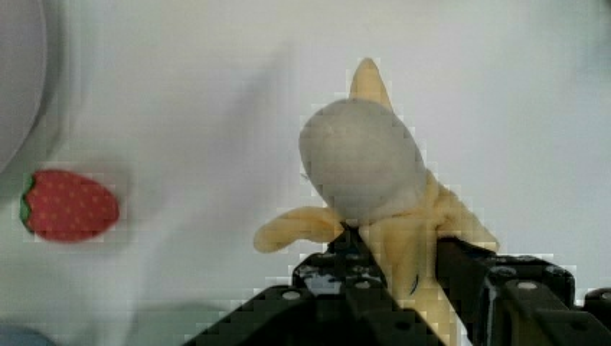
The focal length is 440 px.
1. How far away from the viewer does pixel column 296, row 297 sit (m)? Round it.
Looks like 0.11 m.
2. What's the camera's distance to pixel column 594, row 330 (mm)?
Roughly 86 mm from the viewpoint.
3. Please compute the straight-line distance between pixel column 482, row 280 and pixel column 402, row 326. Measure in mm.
Roughly 55 mm.
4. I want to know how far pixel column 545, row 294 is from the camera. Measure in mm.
I'd say 111 mm.
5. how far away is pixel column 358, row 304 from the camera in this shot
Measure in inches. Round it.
Somewhere near 4 in.
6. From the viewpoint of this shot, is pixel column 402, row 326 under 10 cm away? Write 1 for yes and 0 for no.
1
